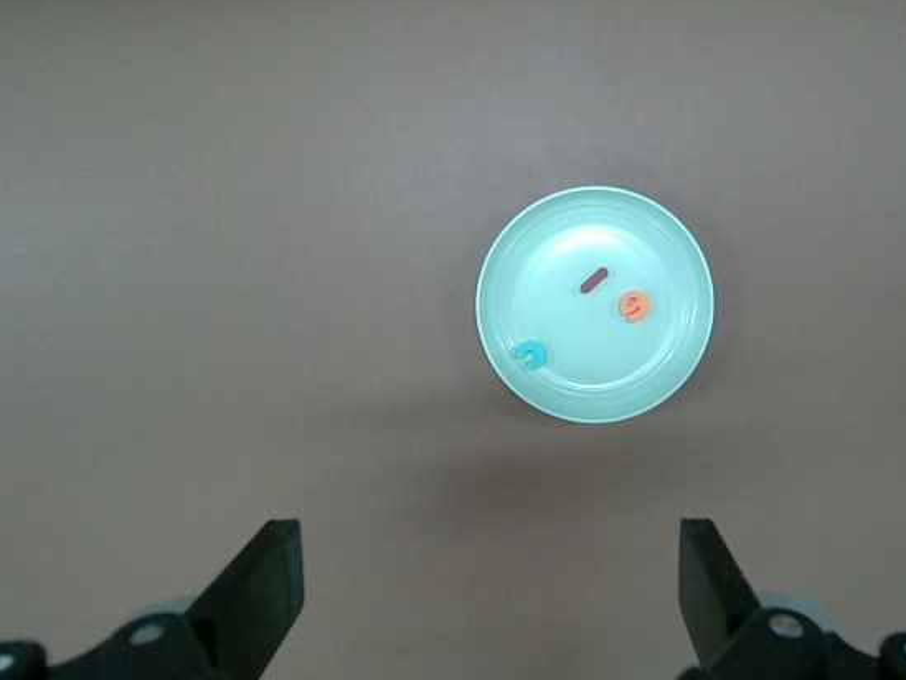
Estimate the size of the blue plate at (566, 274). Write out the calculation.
Real size ≈ 19.7 cm
Edge pixels: (477, 304), (713, 304)
Size in pixels = 713 - 477 = 236 px
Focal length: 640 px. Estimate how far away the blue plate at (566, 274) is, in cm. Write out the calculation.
Distance from the camera = focal length * real size / size in pixels = 640 * 19.7 / 236 = 53.4 cm
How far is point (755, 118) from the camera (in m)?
0.547
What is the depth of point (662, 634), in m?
0.573
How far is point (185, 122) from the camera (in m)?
0.548
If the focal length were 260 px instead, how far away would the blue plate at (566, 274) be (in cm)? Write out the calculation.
Distance from the camera = focal length * real size / size in pixels = 260 * 19.7 / 236 = 21.7 cm
